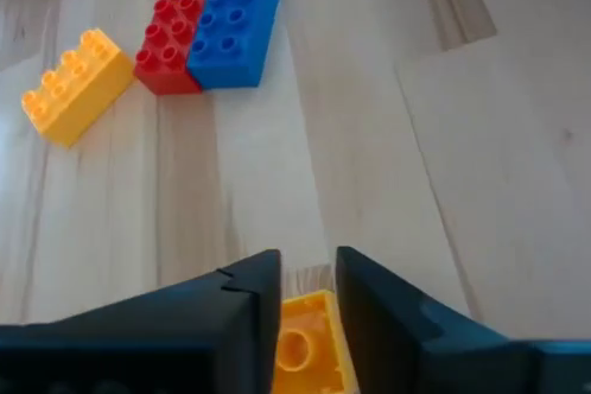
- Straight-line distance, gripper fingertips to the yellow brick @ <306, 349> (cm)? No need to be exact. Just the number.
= 4
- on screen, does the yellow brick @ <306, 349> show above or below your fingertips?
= below
